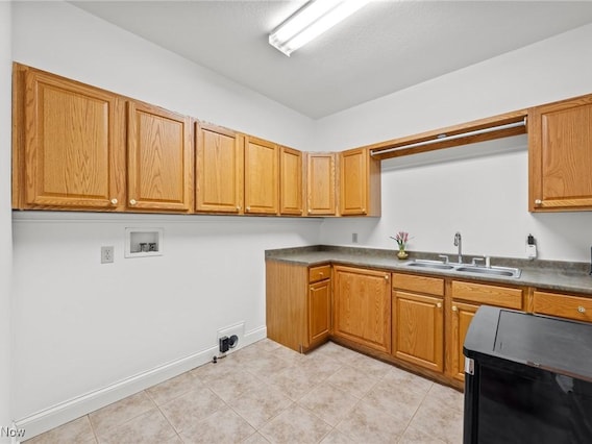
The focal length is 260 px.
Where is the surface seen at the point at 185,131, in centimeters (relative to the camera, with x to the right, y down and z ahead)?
(-90, -73, 215)

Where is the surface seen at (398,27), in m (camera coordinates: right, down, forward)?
(0.78, -1.48, 2.00)

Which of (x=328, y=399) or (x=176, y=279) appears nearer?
(x=328, y=399)

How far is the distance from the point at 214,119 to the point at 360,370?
2757 millimetres

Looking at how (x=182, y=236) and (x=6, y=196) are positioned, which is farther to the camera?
(x=182, y=236)

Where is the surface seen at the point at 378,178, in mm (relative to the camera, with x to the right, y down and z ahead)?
(1006, -525, 3176)

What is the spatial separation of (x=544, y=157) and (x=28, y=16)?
361 cm

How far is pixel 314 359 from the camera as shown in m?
2.59

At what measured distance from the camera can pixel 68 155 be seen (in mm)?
1619

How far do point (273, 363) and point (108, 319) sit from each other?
4.69 feet

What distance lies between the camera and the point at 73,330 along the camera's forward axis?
1.84 m

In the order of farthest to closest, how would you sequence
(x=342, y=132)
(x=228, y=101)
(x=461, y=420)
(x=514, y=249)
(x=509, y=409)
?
(x=342, y=132)
(x=228, y=101)
(x=514, y=249)
(x=461, y=420)
(x=509, y=409)

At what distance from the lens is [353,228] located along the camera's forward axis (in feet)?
11.3

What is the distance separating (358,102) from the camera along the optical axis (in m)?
3.24

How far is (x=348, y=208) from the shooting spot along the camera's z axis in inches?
124

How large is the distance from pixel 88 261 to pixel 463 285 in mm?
2787

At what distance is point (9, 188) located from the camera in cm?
141

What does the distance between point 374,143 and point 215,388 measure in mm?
2919

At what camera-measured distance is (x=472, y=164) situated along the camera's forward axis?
2533mm

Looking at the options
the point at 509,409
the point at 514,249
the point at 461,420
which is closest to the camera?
the point at 509,409

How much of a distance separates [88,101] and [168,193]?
728 mm

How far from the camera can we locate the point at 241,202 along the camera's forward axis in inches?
100

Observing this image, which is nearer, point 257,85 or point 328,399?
point 328,399
